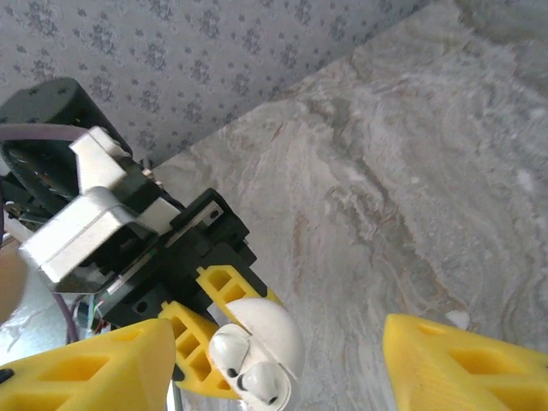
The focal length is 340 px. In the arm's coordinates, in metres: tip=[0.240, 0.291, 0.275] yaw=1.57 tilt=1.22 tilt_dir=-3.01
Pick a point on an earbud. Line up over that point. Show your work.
Earbud: pixel (229, 348)
Where the gripper would land: below the picture
Error right in the picture ≈ -0.042 m
Error up in the picture ≈ 0.018 m
Picture right, in the arm's axes = (cos(yaw), sin(yaw)) = (cos(1.57), sin(1.57)) = (0.001, 1.000)
Picture up, in the arm's axes = (-sin(yaw), cos(yaw)) = (-1.000, 0.001)
Move = error right · picture right + error up · picture up = -0.042 · (0.001, 1.000) + 0.018 · (-1.000, 0.001) = (-0.018, -0.042) m
New position = tip + move = (0.240, 0.291) + (-0.018, -0.042) = (0.222, 0.249) m
Length of the move = √((-0.018)² + (-0.042)²) = 0.046 m
Lined up before moving (within 0.02 m)? 0.046 ≥ 0.02, so no
